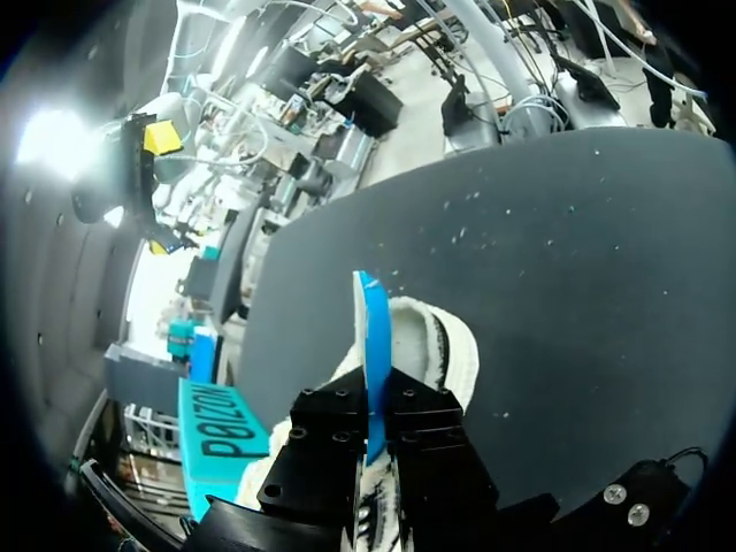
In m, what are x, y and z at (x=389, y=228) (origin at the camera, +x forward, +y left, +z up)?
(0.263, -0.012, 0.063)

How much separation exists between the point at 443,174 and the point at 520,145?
0.088m

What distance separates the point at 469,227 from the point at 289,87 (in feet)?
7.851

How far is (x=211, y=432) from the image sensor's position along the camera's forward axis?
0.251 meters

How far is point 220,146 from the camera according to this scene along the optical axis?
1.209 metres

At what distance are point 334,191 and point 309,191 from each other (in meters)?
0.391

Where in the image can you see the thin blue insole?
[370, 328]

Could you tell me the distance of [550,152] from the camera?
0.146 meters

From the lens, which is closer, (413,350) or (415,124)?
(413,350)

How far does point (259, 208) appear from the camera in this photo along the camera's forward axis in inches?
43.16

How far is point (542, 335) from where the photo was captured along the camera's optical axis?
12.6 cm

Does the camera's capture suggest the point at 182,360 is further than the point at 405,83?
No

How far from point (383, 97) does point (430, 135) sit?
2.591ft

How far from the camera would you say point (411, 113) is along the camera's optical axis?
1.771m

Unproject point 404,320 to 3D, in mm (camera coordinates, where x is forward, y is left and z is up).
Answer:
(155, -16, -23)

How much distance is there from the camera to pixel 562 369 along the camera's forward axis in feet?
0.358

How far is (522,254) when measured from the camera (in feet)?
0.495

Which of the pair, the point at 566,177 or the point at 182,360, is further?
the point at 182,360
